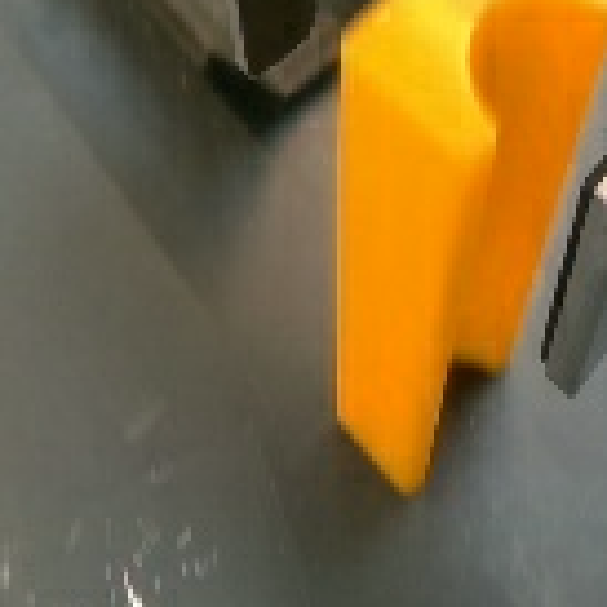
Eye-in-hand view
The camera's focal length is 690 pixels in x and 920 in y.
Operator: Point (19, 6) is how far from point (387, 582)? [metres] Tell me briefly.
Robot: Approximately 0.211 m.
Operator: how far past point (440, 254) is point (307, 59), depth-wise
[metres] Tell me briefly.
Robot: 0.127 m.
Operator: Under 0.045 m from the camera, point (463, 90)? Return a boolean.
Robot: False
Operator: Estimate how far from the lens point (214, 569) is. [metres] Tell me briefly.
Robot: 0.179 m or so.
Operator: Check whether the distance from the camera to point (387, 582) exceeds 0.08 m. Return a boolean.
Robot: True
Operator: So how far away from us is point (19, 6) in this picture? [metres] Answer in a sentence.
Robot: I'd say 0.272 m.
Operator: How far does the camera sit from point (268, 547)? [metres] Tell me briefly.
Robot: About 0.181 m.
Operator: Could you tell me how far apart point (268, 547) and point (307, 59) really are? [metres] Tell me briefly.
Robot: Just about 0.130 m.
